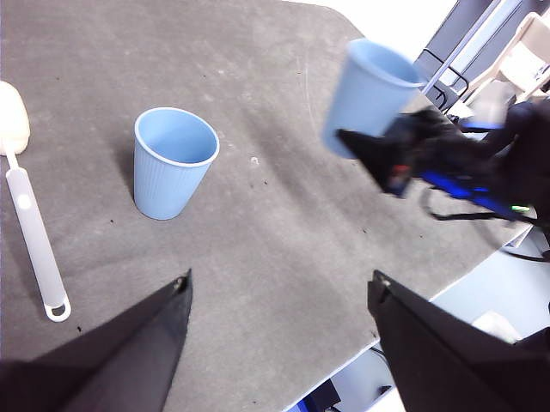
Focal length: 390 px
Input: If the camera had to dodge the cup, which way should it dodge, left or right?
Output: right
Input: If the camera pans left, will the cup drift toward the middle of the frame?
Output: yes
